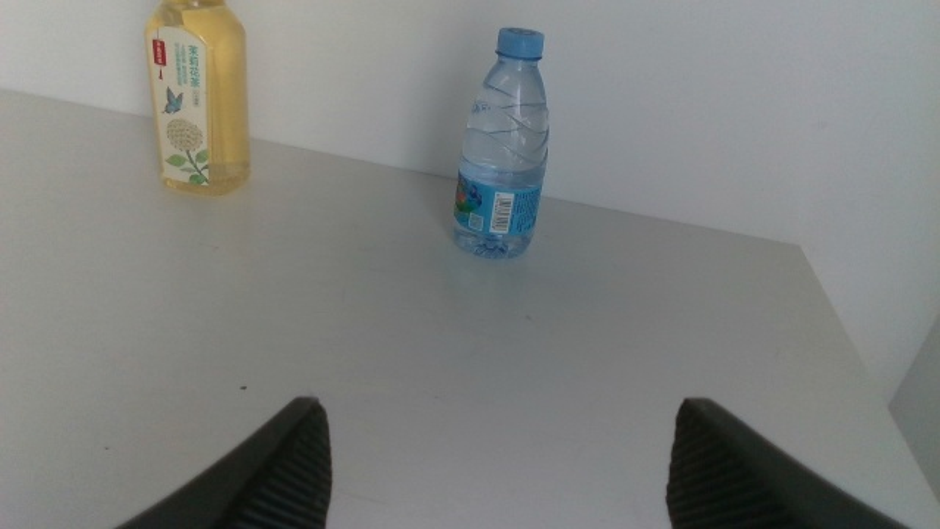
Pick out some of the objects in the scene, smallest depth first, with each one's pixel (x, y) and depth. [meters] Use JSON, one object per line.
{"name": "clear plastic water bottle", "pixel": [503, 162], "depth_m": 0.483}
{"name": "yellow tea bottle", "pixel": [196, 49], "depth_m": 0.496}

